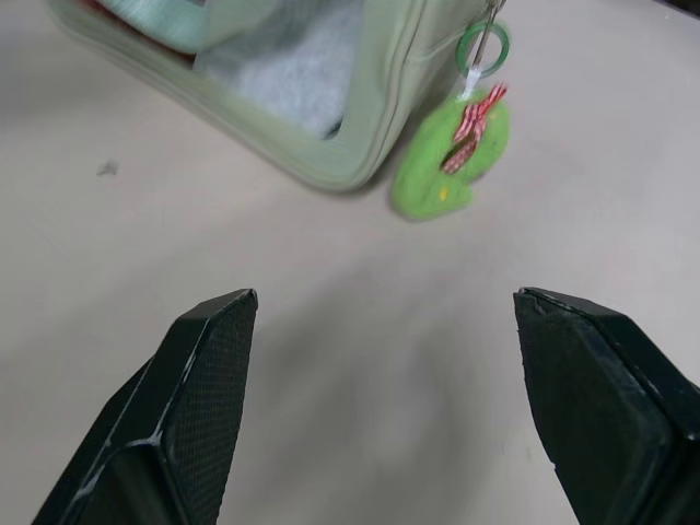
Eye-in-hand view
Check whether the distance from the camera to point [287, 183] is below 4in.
No.

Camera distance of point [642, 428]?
Roughly 2.3in from the viewpoint.

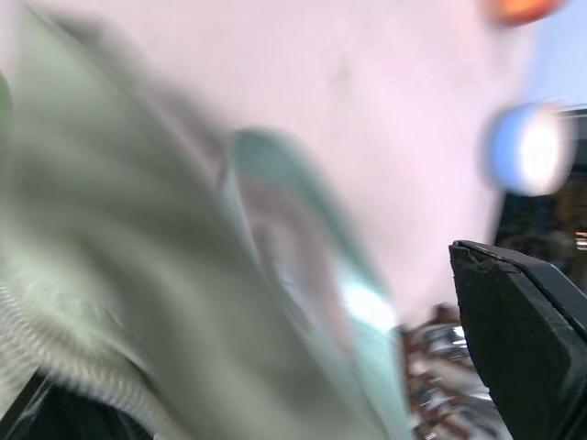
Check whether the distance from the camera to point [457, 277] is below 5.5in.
Yes.

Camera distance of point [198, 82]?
Roughly 10.0in from the viewpoint.

